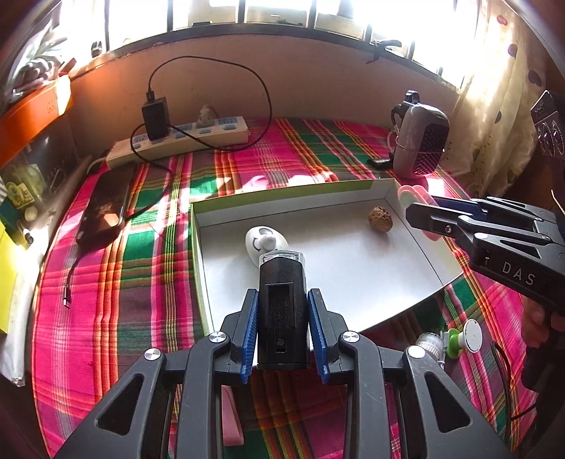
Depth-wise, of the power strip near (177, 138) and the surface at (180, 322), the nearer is the surface at (180, 322).
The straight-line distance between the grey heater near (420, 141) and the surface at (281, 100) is 29.7 centimetres.
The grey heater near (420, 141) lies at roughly 25.3 centimetres from the camera.
